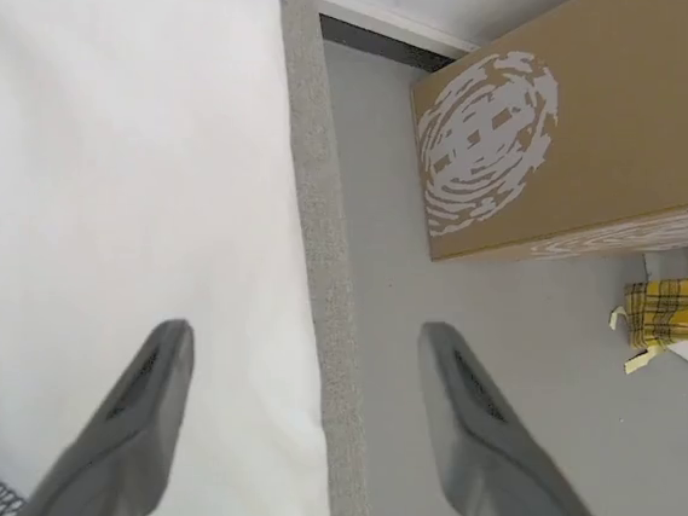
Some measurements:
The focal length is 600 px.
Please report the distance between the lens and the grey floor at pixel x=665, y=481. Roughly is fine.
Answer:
1.06 m
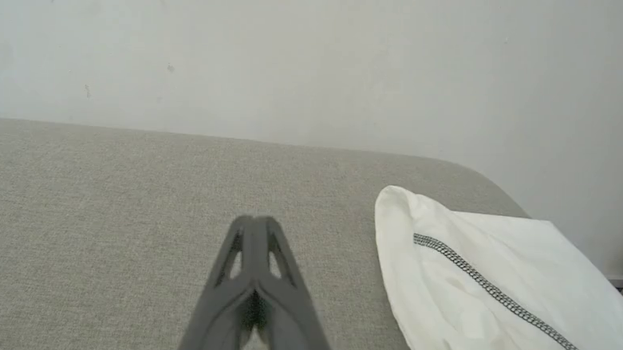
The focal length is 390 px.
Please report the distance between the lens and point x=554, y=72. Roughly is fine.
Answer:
0.62 m
